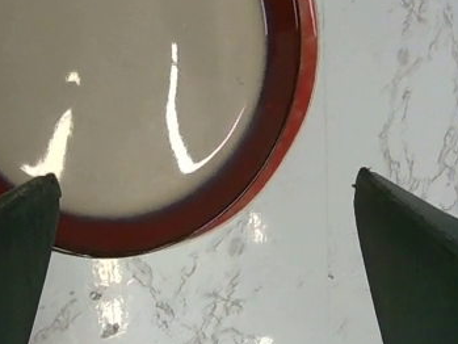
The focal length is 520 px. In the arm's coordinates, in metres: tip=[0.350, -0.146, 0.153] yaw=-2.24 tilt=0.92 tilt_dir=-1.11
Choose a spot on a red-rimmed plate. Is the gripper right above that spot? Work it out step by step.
Red-rimmed plate: at (104, 7)
Where the gripper would land: (87, 142)
Offset right in the image ≈ 0.008 m
Offset up in the image ≈ 0.067 m
Image right, in the arm's axes = (cos(yaw), sin(yaw)) = (cos(-2.24), sin(-2.24)) = (-0.620, -0.784)
Image up, in the arm's axes = (-sin(yaw), cos(yaw)) = (0.784, -0.620)
Move = offset right × image right + offset up × image up = 0.008 × (-0.620, -0.784) + 0.067 × (0.784, -0.620) = (0.048, -0.048) m
New position = tip + move = (0.350, -0.146) + (0.048, -0.048) = (0.398, -0.194) m
Length of the move = √(0.048² + (-0.048)²) = 0.068 m
Lined up (within 0.02 m)? 0.068 ≥ 0.02, so no
